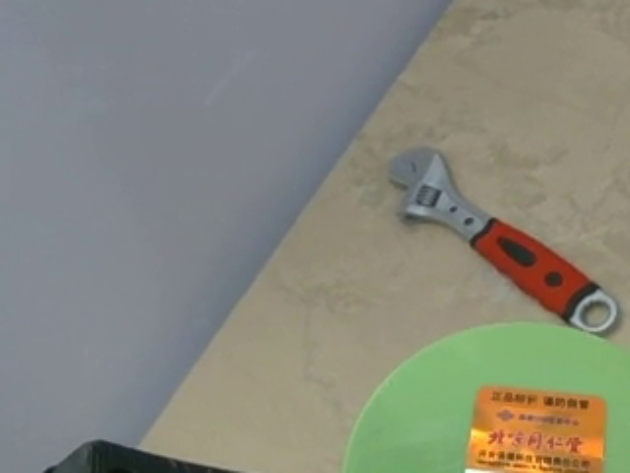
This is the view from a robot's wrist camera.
[INFO] camera depth of the cap at [526, 452]: 10.7 centimetres
[INFO] camera depth of pixel [501, 167]: 67.7 centimetres
[INFO] camera depth of pixel [30, 83]: 62.1 centimetres
[INFO] camera depth of pixel [613, 140]: 63.3 centimetres
[INFO] camera depth of pixel [150, 32]: 66.5 centimetres
[INFO] camera depth of pixel [466, 124]: 72.4 centimetres
[INFO] pixel [409, 258] depth value: 67.9 centimetres
